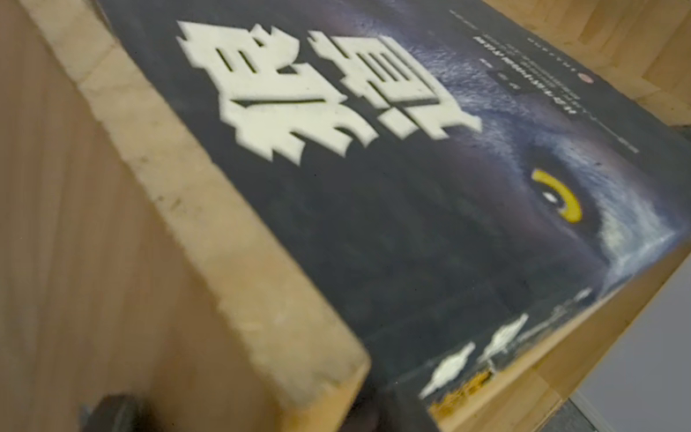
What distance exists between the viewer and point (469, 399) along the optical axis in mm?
160

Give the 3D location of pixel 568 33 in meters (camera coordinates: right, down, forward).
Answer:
(0.145, -0.117, 0.412)

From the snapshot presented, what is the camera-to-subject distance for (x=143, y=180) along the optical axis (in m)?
0.089

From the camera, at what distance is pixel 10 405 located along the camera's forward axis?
16.0 cm

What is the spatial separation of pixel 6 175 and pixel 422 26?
158mm

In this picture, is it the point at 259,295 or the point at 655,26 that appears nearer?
the point at 259,295

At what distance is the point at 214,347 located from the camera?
0.270 feet

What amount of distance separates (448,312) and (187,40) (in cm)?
8.2

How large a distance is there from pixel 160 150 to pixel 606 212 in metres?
0.136

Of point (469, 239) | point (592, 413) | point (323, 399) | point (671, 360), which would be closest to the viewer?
point (323, 399)

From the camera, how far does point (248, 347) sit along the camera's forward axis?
0.256 ft

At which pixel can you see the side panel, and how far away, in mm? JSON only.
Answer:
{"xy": [33, 213], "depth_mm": 123}

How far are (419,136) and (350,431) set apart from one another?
84mm

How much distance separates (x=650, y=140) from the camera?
24.2 cm

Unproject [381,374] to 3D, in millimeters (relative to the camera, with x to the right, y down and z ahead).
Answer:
(5, 22, 104)

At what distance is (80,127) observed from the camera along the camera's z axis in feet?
0.326

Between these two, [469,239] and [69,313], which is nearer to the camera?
[69,313]

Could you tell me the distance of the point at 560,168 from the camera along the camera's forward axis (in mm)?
191
